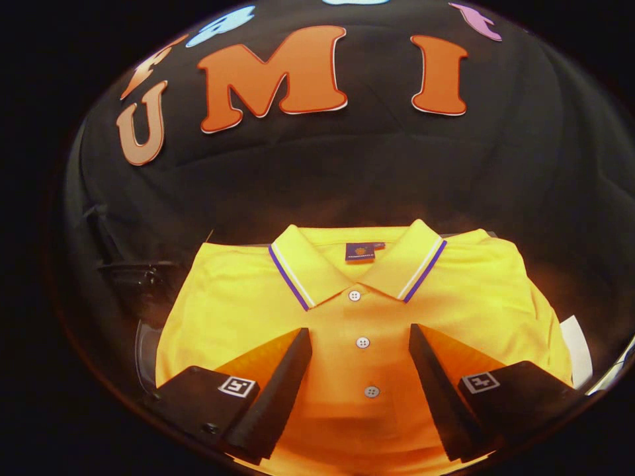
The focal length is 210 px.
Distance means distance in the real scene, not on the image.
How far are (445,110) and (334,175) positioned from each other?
15.50 inches

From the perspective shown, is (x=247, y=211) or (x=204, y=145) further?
(x=247, y=211)

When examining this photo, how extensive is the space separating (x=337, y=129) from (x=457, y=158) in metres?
0.37

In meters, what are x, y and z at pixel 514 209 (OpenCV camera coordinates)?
(0.782, -0.144, 0.577)

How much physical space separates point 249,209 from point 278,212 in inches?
3.89

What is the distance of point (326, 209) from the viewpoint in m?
0.65

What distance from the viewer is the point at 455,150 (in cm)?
47.9

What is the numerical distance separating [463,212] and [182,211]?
3.359ft

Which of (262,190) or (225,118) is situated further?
(262,190)

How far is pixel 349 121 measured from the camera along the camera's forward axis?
1.528ft

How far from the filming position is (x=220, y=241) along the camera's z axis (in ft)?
2.48

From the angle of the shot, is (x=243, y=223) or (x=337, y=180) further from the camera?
(x=243, y=223)

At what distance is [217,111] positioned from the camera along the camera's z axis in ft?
1.42

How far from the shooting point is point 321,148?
1.714 feet

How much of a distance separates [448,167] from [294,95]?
1.640ft

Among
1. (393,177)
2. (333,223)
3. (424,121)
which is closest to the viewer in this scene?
(424,121)

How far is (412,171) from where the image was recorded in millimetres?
547

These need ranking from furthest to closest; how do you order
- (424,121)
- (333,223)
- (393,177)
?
(333,223), (393,177), (424,121)

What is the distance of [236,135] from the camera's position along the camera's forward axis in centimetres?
49.3

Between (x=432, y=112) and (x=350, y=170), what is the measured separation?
12.10 inches

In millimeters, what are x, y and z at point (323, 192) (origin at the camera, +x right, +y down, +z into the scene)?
(15, -151, 613)

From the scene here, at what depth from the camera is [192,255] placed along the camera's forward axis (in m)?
0.82

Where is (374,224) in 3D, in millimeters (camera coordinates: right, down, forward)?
(184, -52, 681)
